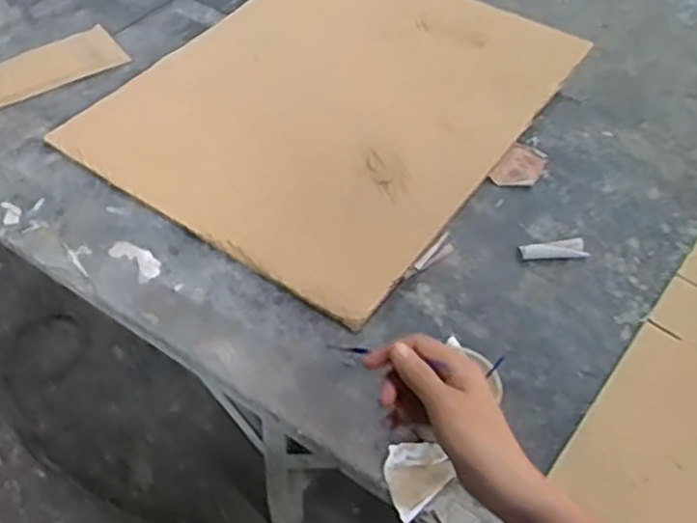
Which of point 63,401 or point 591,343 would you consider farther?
point 63,401

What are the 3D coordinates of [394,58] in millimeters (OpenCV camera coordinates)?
(102, -451, 1571)

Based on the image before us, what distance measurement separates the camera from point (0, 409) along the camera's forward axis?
1.68 meters

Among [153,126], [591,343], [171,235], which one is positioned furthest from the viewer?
[153,126]

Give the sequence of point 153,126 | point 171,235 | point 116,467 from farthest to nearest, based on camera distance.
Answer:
point 116,467, point 153,126, point 171,235

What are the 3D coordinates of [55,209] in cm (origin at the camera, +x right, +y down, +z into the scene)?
(-51.7, -9.1, 124.9)

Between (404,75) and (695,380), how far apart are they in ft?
2.76

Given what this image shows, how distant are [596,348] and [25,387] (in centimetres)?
132.4

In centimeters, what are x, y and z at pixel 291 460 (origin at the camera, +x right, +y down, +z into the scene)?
(-9.2, 32.0, 113.6)

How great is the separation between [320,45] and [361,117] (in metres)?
0.29

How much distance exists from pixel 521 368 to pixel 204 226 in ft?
1.92

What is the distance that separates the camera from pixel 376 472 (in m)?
0.98

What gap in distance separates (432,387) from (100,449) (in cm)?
131.6

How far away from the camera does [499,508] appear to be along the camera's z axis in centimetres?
49.7

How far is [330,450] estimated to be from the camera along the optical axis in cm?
99.3

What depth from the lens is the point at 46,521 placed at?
5.042 feet

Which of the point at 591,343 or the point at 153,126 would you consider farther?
the point at 153,126

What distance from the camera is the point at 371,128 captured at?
140.3 centimetres

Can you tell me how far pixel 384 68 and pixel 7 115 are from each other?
780mm

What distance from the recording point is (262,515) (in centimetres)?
153.4

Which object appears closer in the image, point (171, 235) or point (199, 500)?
point (171, 235)

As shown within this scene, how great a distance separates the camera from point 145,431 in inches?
64.55

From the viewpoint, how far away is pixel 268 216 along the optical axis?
4.129ft
